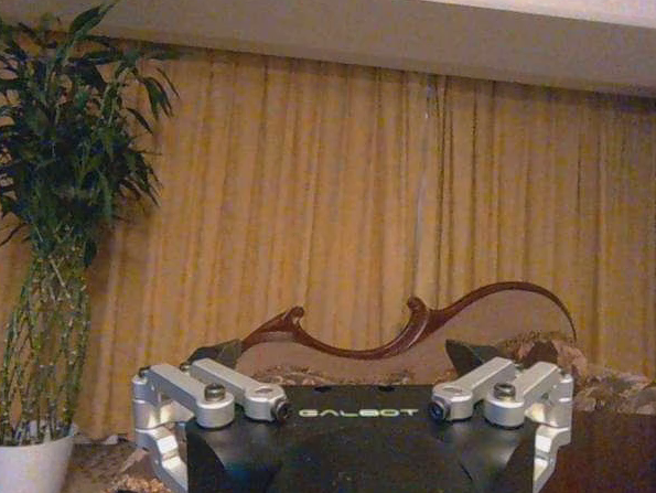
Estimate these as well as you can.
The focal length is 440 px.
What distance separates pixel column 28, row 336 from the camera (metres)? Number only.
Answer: 1.75
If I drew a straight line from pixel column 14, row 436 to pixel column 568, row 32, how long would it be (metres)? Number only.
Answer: 2.97
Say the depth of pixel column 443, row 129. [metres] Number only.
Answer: 2.68
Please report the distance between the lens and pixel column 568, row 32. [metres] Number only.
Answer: 2.04
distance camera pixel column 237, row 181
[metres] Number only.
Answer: 2.51
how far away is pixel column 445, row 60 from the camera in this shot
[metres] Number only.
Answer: 2.44
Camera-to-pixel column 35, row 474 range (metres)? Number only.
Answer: 1.62
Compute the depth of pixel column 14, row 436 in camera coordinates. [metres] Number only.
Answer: 1.68
